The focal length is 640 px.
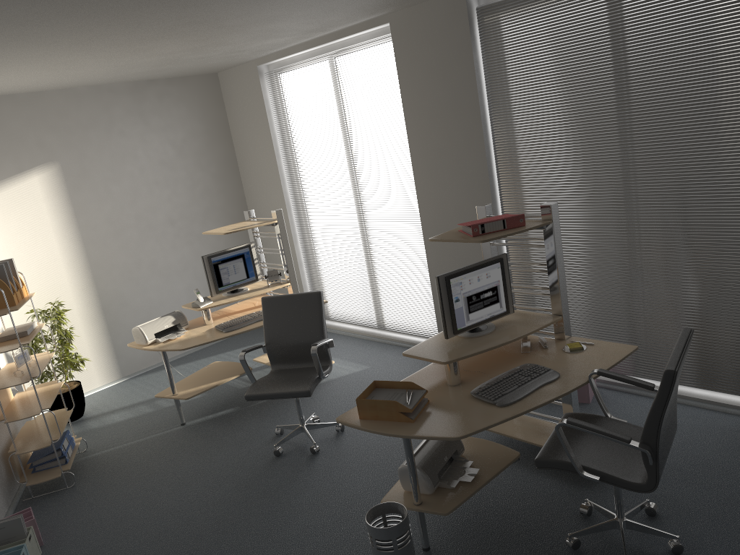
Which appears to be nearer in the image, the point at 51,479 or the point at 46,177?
the point at 51,479

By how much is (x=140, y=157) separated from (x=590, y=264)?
4.70 metres

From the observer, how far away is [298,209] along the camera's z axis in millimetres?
7034

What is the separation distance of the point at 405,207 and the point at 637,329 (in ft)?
7.46

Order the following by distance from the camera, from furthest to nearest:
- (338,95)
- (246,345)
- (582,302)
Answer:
1. (246,345)
2. (338,95)
3. (582,302)

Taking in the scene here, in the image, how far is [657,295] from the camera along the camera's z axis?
433 cm

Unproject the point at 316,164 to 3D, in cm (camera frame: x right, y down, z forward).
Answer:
(-55, -116, 659)

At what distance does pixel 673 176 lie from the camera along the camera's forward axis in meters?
4.03

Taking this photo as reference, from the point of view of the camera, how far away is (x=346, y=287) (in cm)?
686

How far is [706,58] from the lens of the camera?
3708mm

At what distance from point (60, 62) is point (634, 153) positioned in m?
4.08

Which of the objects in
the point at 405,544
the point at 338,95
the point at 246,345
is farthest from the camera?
the point at 246,345

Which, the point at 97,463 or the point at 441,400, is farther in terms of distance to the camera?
the point at 97,463

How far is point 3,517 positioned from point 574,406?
3895 mm

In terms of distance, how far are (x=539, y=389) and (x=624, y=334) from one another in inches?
64.1

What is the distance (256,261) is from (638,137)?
133 inches

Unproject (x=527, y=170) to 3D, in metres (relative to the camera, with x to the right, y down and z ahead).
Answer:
(1.18, -0.80, 4.79)

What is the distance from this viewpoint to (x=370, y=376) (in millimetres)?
5721

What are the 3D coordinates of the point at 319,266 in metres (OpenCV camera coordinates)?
(-0.56, -0.12, 7.10)

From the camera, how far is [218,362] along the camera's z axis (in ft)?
19.6

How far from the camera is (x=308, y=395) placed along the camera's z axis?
4326 mm

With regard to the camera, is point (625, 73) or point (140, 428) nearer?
point (625, 73)

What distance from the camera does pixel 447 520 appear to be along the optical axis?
3.57 m
